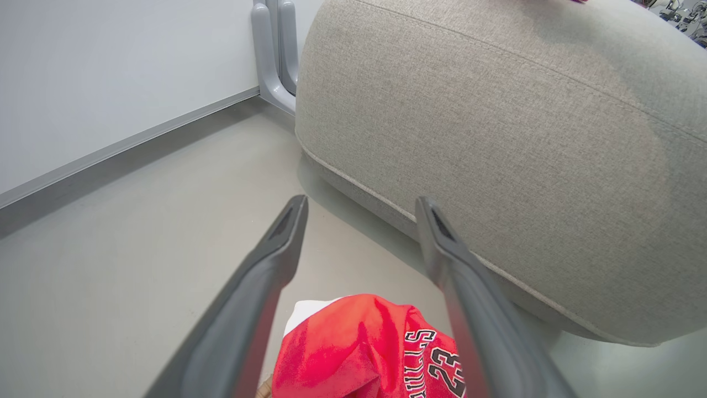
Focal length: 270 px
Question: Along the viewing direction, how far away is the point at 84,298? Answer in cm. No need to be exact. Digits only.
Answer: 28

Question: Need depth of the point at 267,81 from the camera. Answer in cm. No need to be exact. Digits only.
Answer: 57

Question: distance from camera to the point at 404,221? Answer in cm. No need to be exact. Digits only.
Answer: 35

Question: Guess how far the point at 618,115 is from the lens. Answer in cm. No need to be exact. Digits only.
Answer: 21

